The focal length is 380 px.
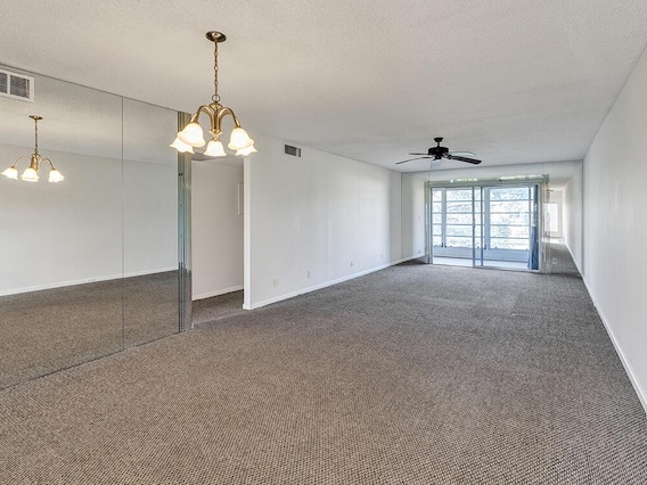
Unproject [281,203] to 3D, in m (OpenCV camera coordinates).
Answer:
(-0.71, -0.67, 6.42)

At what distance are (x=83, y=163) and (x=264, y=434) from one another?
11.3 feet

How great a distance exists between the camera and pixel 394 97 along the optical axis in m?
4.17

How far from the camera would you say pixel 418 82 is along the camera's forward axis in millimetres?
3693

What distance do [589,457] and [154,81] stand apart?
4498 mm

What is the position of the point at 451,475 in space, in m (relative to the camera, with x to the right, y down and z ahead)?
(0.70, 1.28, 2.08)

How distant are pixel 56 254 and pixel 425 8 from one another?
13.3 feet

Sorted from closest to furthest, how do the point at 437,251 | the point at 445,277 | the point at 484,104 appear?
the point at 484,104
the point at 445,277
the point at 437,251

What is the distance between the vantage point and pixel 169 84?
3727mm

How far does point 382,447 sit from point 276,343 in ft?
6.98

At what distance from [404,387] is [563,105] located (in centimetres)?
382

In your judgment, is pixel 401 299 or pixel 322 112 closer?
pixel 322 112

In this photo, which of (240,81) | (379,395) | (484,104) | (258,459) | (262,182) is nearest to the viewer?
(258,459)

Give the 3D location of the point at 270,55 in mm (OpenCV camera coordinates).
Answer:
(-435, -1530, 3069)

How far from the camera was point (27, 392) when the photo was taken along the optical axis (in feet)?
10.1

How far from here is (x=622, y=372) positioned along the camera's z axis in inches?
136

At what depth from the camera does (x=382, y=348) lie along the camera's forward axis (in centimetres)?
407

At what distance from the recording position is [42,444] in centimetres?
233

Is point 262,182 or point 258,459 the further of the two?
point 262,182

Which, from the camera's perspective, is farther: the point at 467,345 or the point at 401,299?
the point at 401,299

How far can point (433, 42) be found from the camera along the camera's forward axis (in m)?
2.84

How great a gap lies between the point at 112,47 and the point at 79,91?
120cm

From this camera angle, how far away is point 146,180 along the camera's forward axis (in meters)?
4.52
